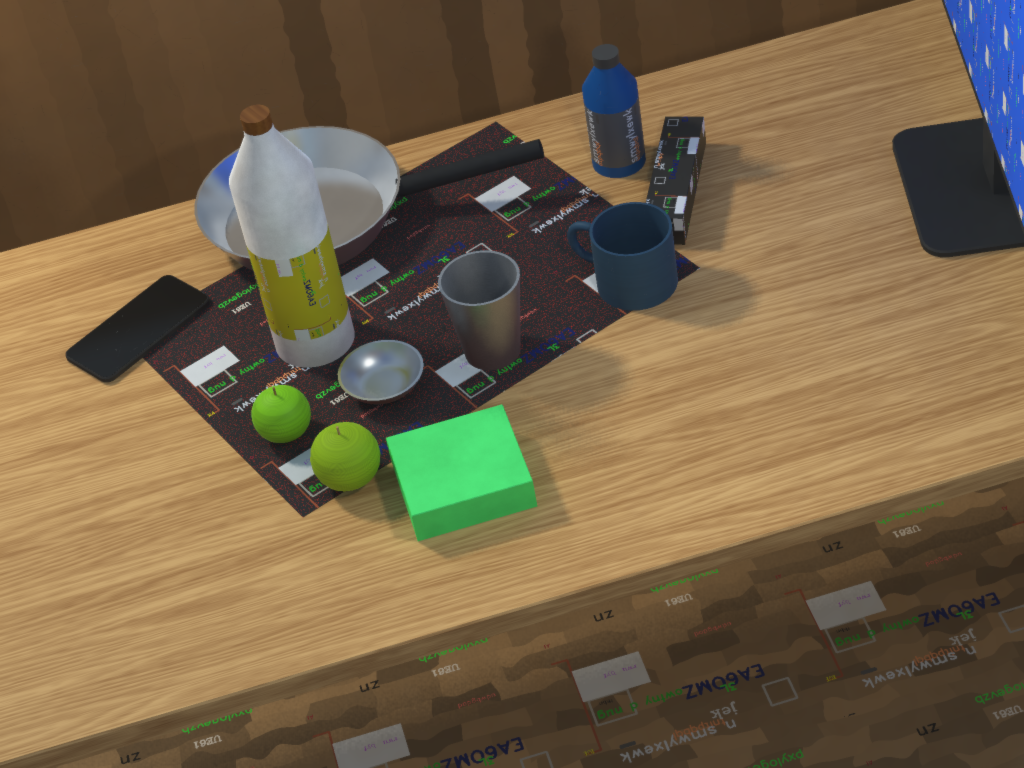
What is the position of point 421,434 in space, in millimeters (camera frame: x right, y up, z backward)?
(-92, -51, -2266)

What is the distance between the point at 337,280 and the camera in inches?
93.45

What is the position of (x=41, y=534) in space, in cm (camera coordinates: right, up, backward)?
(-48.2, -15.4, -229.1)

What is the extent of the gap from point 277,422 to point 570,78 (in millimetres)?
872

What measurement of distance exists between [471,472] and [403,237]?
1.403 feet

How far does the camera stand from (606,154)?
2.556m

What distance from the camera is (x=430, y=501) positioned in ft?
7.212

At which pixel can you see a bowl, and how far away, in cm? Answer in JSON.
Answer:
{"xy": [380, 371], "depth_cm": 239.1}

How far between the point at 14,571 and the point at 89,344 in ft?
1.058

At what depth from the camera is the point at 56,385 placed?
2.451 metres

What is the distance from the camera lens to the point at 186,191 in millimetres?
2933

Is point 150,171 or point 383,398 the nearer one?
point 383,398

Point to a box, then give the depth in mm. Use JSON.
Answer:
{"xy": [461, 472], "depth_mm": 2221}

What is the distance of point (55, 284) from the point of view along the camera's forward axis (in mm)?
2576

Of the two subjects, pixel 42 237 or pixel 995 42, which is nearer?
pixel 995 42

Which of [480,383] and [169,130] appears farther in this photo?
[169,130]

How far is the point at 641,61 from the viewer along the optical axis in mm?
2990

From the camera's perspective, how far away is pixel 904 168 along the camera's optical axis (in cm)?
250.6

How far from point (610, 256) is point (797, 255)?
0.220m
